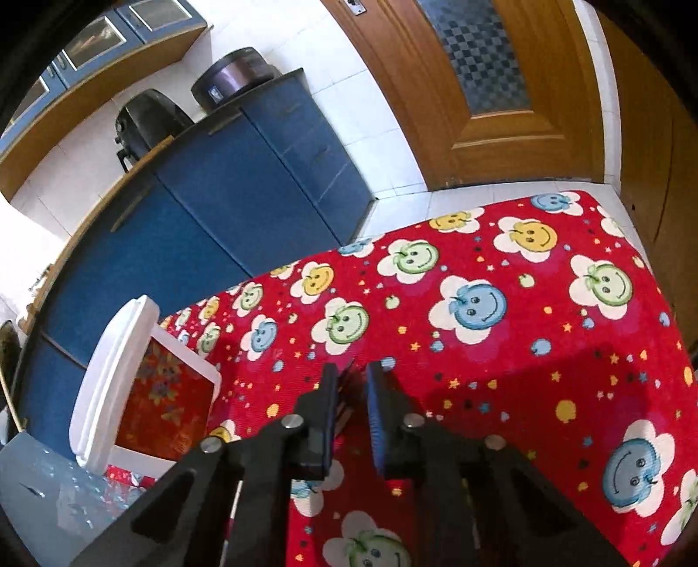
Depth check: is the point at (137,333) in front of the point at (298,118) from the camera's point of view? Return a boolean. -> True
So how far away from us is the point at (337,375) in this picture? Give it in millimeters. A rough figure will do. Digits only. -> 112
How far does the point at (233,420) lie from the point of view of this shot? Give it in millimeters. A rough figure will do. Digits only. -> 155
What's the depth of the point at (465,283) in this frame? Give it in millimeters. A rough figure will do. Digits only. -> 132
What's the distance from my viewpoint to the point at (319,216)? Give it in millimeters. A rough figure will do. Digits only. -> 993
how far apart the point at (337,375) and the point at (298,118)
Give it in millimeters. A rough figure will do. Digits only. -> 1084
Could you estimate how far the point at (392,105) is from the camera? Give it in millimeters. A rough figure will do. Digits only. -> 839
Give me the direct distance from the point at (465,283) to the point at (392,105). Give it in millimeters. A rough figure will do. Digits only. -> 1051
